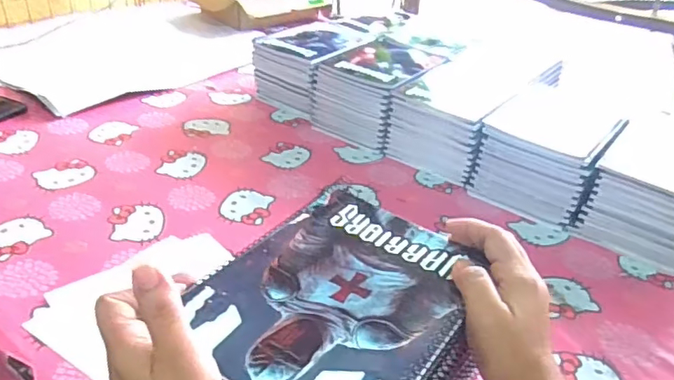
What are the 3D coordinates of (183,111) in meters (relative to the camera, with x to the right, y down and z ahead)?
(-0.285, -0.145, 1.031)

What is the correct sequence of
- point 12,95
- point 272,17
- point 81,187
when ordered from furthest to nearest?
1. point 272,17
2. point 12,95
3. point 81,187

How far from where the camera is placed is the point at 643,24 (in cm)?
180.0

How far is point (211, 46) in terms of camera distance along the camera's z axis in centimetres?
134.7

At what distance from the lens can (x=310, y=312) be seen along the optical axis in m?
0.342

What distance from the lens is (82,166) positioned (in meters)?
0.850

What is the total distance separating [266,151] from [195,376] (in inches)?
26.15

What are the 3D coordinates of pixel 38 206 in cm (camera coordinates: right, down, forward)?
(-40.3, 2.3, 75.0)

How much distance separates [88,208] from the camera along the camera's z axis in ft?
2.471

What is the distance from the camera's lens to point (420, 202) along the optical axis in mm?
827

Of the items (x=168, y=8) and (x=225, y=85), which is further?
(x=168, y=8)

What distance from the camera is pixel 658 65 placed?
1816 millimetres

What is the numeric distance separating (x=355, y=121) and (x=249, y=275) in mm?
620

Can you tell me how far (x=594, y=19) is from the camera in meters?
1.899

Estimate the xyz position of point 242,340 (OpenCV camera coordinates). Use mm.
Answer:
(-55, 88, 319)

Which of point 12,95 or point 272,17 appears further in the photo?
point 272,17

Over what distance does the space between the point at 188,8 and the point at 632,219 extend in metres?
1.345

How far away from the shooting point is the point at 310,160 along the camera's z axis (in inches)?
35.67

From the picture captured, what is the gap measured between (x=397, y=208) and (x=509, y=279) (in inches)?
18.34

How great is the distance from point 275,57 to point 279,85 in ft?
0.171

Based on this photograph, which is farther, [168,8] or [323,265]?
[168,8]

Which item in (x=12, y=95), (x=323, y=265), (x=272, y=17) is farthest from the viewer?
(x=272, y=17)

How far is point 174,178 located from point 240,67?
46.4 cm
